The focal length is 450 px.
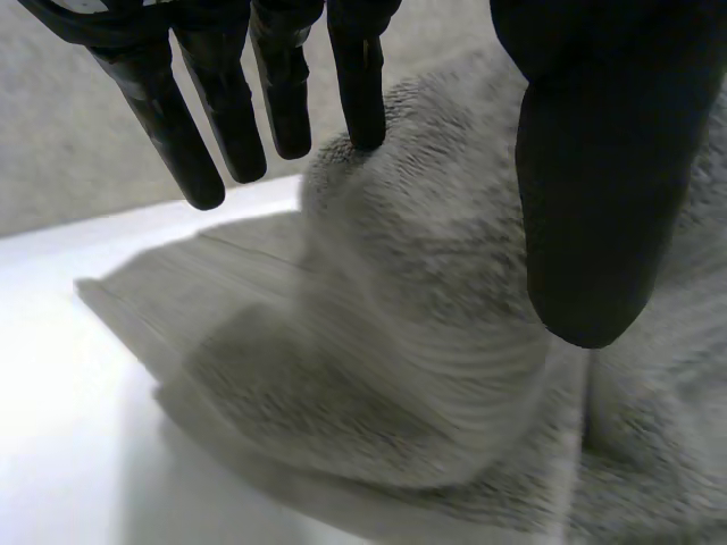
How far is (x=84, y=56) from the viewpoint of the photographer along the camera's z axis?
0.566 metres

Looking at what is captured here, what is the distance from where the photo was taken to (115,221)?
0.587 m

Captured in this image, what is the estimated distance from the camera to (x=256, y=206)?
564mm

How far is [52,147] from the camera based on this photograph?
1.908ft

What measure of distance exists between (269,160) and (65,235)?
309 mm

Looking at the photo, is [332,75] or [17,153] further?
[332,75]

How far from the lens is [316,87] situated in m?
0.719

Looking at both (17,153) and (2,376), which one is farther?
(17,153)

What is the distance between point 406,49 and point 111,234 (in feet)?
1.842

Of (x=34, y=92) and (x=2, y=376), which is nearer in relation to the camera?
(x=2, y=376)

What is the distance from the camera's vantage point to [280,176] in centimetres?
73.5

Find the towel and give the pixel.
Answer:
(420,376)

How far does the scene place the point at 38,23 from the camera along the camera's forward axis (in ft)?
1.761

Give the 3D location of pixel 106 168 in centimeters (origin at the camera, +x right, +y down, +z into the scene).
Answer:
(-36.1, -15.1, 61.8)

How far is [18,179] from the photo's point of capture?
57.6 cm

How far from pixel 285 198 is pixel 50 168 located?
31.7cm

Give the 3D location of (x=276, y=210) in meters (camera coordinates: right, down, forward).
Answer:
(-0.105, -0.078, 0.530)

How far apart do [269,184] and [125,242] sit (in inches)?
10.46
